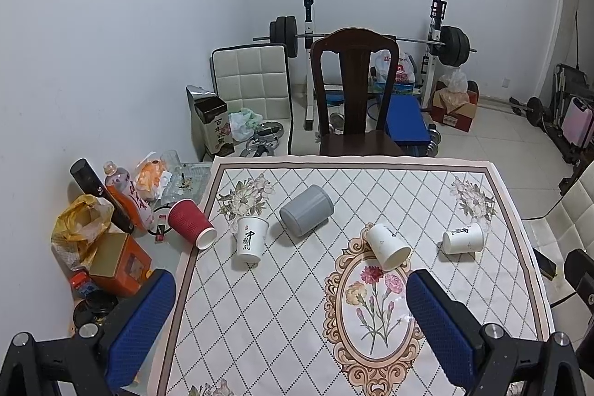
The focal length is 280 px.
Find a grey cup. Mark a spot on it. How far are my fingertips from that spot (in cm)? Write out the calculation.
Where the fingertips would meet: pixel (288, 261), depth ≈ 13.1 cm
Grey cup: pixel (308, 209), depth ≈ 62.3 cm
Forward = object depth - fingertip depth = 62.3 - 13.1 = 49.2 cm
Right of the fingertips ≈ 4.5 cm
Down from the fingertips ≈ 1.3 cm
Straight-line distance = √(forward² + right² + down²) = √(49.2² + 4.5² + 1.3²) = 49.4 cm
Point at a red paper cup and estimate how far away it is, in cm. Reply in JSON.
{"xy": [186, 218], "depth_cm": 63.4}
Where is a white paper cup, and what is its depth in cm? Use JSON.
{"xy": [468, 238], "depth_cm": 53.9}
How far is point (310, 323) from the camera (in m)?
0.518
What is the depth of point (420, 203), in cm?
69.3
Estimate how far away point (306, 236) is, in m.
0.661
